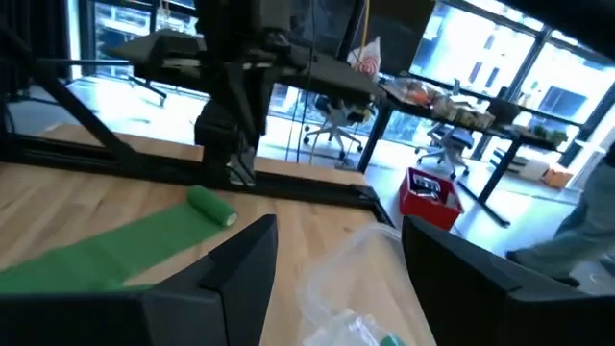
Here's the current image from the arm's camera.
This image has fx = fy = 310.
1. Find the distance between the spot at pixel (466, 186) and the camera.
about 3.42 meters
2. So how far away from us is the spot at pixel (66, 65) in this picture?
about 2.79 meters
3. By how much does the camera's distance to the spot at pixel (143, 108) exceed its distance to the spot at pixel (12, 253)?
about 2.52 meters
4. What's the camera depth reading for the spot at pixel (150, 263)?
about 0.43 meters
5. depth check: the spot at pixel (491, 214) beyond the spot at pixel (476, 160)?
no
6. The spot at pixel (150, 263) to the spot at pixel (466, 186), how far?
about 3.55 meters
7. I want to know how far the spot at pixel (12, 253) is from the spot at pixel (491, 214).
about 3.35 meters
8. Can you measure the spot at pixel (476, 160) to the spot at pixel (143, 108)?
about 4.03 meters
